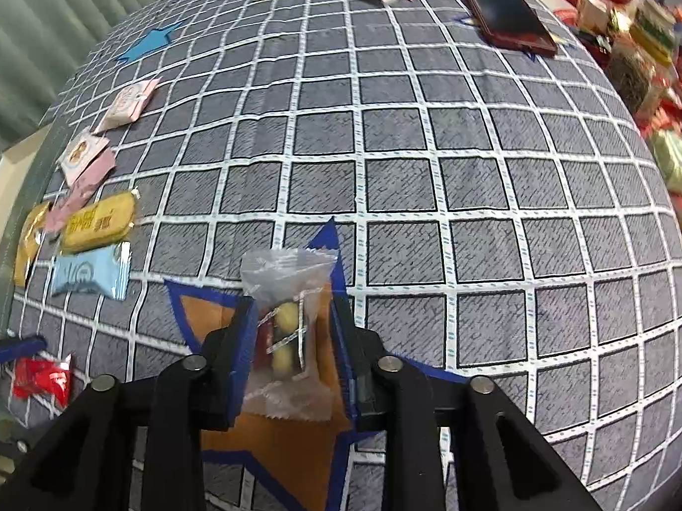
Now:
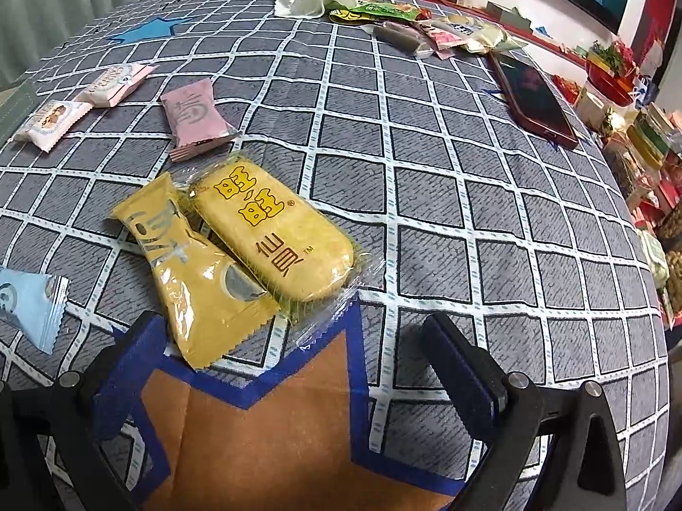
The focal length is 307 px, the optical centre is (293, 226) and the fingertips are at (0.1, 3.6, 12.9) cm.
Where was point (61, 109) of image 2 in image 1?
[83, 145]
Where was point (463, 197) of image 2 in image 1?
[426, 123]
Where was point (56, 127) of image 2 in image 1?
[81, 161]
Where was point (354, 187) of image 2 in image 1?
[328, 136]
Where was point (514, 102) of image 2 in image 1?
[484, 24]
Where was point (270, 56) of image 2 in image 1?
[254, 42]
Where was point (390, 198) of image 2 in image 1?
[358, 139]
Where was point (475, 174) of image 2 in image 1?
[439, 100]
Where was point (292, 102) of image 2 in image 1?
[275, 77]
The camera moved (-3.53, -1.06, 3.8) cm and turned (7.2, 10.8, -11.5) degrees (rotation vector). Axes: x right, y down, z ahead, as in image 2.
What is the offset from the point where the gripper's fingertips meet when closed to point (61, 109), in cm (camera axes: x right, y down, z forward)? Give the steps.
Same point in image 1: (83, 145)
Lens distortion: too large to triangulate
Depth by eye ≈ 18.1 cm
Right of the camera ≈ -18.6 cm
Down from the camera ≈ -9.4 cm
From the fingertips = (right, down, depth) - fingertips = (-18.6, -9.4, 18.1) - (0.1, 3.6, 12.9) = (-18.7, -13.0, 5.2) cm
If I closed now, would that point be between the fingertips? no
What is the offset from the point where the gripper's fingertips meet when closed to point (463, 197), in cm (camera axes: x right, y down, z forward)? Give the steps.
Same point in image 1: (426, 123)
Lens distortion: large, but it mostly cancels out here
Without the rotation = (426, 123) rotated by (-7.2, -10.8, 11.5) degrees = (372, 190)
Parallax in x = 372 - 463 = -91 px
Pixels from centre = 372 - 293 = 79 px
Depth = (focal length × move right - pixels from centre × move ahead) / parallax = (307 × (-3.53) - 79 × 3.8) / (-91) = (-1083.71 - 300.2) / (-91) = -1383.91 / (-91) = 15.2 cm
Right of the camera ≈ 9.5 cm
Down from the camera ≈ -1.6 cm
From the fingertips = (right, down, depth) - fingertips = (9.5, -1.6, 15.2) - (0.1, 3.6, 12.9) = (9.4, -5.2, 2.3) cm
If I closed now, would that point be between the fingertips? no
